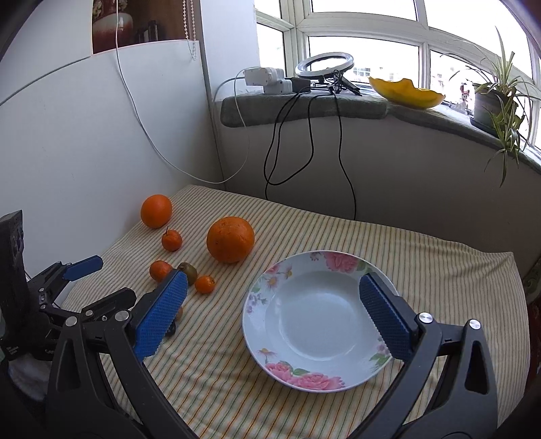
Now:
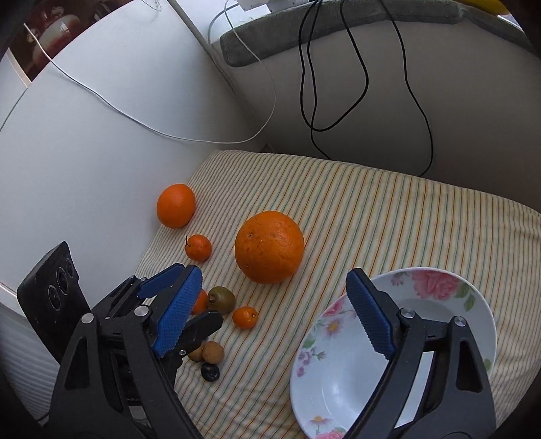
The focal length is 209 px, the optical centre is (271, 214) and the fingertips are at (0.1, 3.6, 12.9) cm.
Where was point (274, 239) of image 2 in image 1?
[238, 227]
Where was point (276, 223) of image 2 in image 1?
[240, 221]
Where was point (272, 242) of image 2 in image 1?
[237, 228]
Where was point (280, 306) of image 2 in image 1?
[233, 279]
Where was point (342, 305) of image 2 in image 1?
[279, 267]
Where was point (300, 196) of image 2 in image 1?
[253, 218]
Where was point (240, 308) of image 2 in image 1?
[204, 275]
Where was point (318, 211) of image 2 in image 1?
[265, 227]
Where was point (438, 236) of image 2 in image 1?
[346, 245]
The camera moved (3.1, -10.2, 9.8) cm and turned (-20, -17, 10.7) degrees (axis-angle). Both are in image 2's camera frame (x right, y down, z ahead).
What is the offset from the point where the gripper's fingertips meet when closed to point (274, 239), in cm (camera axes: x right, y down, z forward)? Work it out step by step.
Same point in image 1: (238, 227)
Lens distortion: small
Without the rotation = (238, 227) rotated by (20, 17, -10.7) degrees = (297, 152)
Shift in y = 152 - 239 = -87 px
Pixels from centre = 152 - 214 = -62 px
Depth = (focal length * move down - pixels from centre * move ahead) / shift = (209 * (-10.2) - (-62) * 9.8) / (-87) = (-2131.8 - (-607.6)) / (-87) = -1524.2 / (-87) = 17.5 cm
Right of the camera = (x - centre x) * depth / focal length = (274 - 271) * 17.5 / 209 = 0.3 cm
Down from the camera = (y - centre y) * depth / focal length = (239 - 214) * 17.5 / 209 = 2.1 cm
From the fingertips = (right, down, depth) - fingertips = (0.3, 2.1, 17.5) - (0.1, 3.6, 12.9) = (0.2, -1.5, 4.6) cm
Between the fingers? no
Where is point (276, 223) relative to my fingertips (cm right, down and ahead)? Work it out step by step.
Same point in image 1: (240, 221)
Lens distortion: small
Without the rotation = (240, 221) rotated by (20, 17, -10.7) degrees = (298, 146)
Shift in y = 146 - 223 = -77 px
Pixels from centre = 146 - 214 = -68 px
Depth = (focal length * move down - pixels from centre * move ahead) / shift = (209 * (-10.2) - (-68) * 9.8) / (-77) = (-2131.8 - (-666.4)) / (-77) = -1465.4 / (-77) = 19.0 cm
Right of the camera = (x - centre x) * depth / focal length = (276 - 271) * 19.0 / 209 = 0.5 cm
Down from the camera = (y - centre y) * depth / focal length = (223 - 214) * 19.0 / 209 = 0.8 cm
From the fingertips = (right, down, depth) - fingertips = (0.5, 0.8, 19.0) - (0.1, 3.6, 12.9) = (0.4, -2.8, 6.1) cm
Between the fingers? no
